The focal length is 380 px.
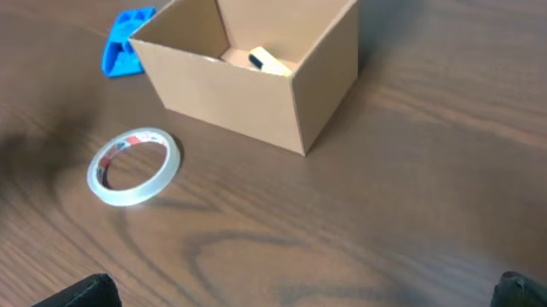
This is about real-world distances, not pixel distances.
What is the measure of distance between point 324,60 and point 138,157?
8.78 inches

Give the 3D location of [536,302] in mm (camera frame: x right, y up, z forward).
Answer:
(54, -31, 73)

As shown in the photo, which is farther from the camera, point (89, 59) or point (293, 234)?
point (89, 59)

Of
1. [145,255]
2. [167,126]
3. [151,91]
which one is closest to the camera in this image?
[145,255]

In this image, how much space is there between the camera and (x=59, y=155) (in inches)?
17.69

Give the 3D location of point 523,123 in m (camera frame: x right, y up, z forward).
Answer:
(0.249, 0.030, 0.362)

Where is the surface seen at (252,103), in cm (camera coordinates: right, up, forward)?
(-1.9, 4.7, 36.4)

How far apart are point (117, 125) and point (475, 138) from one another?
15.50 inches

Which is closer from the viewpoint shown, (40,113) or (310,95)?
(310,95)

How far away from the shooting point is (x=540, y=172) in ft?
1.063

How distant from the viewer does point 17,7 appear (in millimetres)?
726

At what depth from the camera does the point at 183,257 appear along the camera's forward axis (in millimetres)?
336

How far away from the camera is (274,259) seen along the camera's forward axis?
1.048ft

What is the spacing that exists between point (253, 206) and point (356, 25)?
8.41 inches

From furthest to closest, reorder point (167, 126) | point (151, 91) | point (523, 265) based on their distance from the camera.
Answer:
point (151, 91) → point (167, 126) → point (523, 265)

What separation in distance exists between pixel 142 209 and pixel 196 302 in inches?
4.55

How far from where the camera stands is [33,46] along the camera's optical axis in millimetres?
622

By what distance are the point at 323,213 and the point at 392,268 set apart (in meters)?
0.077

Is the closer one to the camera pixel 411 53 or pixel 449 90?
pixel 449 90

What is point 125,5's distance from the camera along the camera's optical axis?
0.662 m

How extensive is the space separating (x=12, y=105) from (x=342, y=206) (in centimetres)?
45.7

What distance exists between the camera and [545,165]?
1.074ft

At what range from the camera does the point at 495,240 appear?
0.961ft
